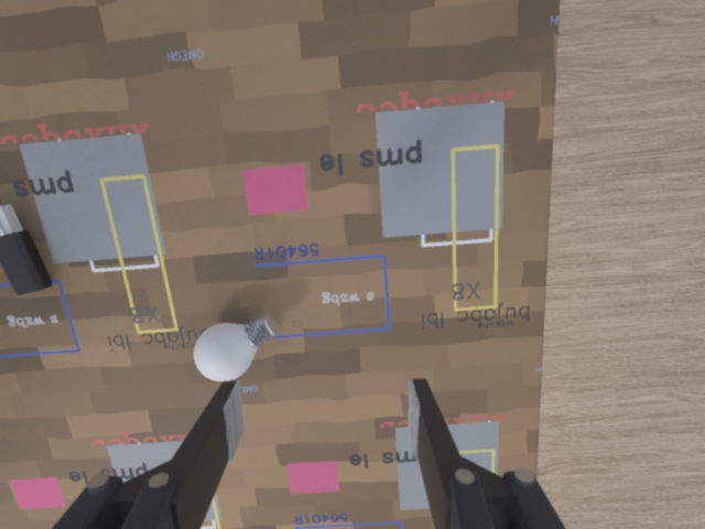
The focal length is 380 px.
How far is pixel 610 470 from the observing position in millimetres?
1380

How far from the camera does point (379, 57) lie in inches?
7.52

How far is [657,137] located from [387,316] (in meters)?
1.270

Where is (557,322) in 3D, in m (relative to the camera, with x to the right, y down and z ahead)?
(0.662, 0.186, 1.238)

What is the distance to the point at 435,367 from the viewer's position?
0.769 feet

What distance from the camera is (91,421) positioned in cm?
24.7

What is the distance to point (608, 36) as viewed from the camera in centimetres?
102.8

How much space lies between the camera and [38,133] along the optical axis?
0.664ft

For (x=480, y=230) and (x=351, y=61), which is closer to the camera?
(x=351, y=61)

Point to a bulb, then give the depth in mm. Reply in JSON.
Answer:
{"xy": [231, 347], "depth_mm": 203}

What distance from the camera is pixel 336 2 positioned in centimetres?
18.5

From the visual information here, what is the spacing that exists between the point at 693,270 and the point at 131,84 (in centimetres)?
153.7

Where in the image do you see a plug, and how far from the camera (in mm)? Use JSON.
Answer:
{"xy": [20, 256], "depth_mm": 208}

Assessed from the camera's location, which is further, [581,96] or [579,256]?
[579,256]

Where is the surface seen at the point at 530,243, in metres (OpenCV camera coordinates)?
(0.099, -0.012, 0.214)

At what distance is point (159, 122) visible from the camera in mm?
200

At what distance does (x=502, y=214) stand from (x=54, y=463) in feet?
1.071

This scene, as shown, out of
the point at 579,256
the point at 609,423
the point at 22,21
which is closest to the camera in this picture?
the point at 22,21

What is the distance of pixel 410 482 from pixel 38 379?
0.809 feet
